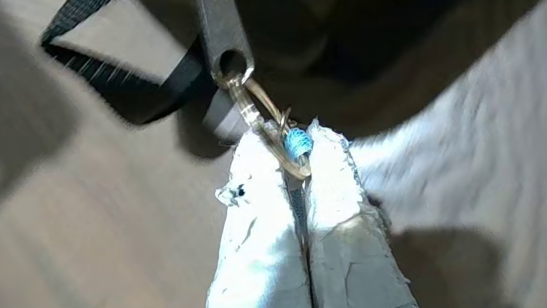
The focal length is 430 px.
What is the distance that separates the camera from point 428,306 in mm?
218

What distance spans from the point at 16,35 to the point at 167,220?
0.17m

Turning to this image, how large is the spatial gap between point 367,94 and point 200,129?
0.10 metres

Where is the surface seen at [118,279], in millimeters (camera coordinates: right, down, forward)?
(-95, 77, 261)

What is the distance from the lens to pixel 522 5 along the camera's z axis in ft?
0.73

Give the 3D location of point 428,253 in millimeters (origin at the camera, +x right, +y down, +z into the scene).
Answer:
(78, 50, 221)

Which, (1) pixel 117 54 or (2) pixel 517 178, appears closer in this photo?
(2) pixel 517 178

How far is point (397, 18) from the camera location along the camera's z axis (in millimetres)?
236

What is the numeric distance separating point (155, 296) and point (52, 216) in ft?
0.29

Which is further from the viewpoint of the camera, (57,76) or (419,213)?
(57,76)

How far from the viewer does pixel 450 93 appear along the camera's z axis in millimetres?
226

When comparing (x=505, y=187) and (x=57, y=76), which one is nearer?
(x=505, y=187)

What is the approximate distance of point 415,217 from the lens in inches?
8.79

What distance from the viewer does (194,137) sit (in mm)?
255

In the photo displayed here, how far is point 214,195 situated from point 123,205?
0.06 metres

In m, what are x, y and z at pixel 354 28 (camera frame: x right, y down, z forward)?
(0.044, -0.069, 0.241)

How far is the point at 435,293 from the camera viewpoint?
0.22m

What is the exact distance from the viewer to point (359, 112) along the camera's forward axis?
0.24 metres

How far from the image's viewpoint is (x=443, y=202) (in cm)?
22.1

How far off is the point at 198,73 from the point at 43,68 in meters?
0.12

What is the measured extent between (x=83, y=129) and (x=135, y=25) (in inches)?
2.94
